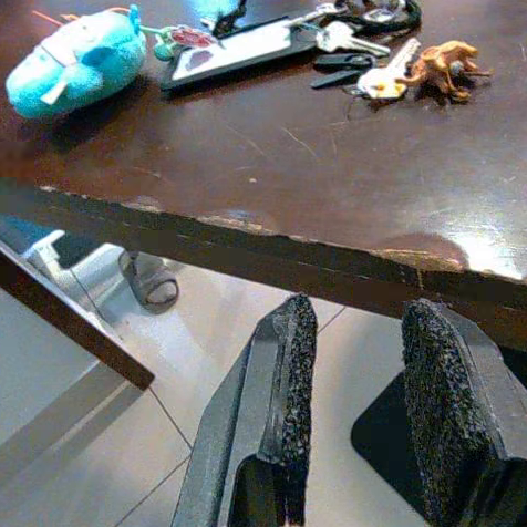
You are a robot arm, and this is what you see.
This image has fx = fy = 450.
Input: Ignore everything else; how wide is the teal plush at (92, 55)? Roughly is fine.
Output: The real width of the teal plush at (92, 55) is roughly 0.05 meters.
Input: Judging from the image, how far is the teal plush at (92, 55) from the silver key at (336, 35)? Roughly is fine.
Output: Measured in 3D, the distance from the teal plush at (92, 55) to the silver key at (336, 35) is 0.15 meters.
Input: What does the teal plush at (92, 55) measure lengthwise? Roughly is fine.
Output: End to end, the teal plush at (92, 55) spans about 0.09 meters.
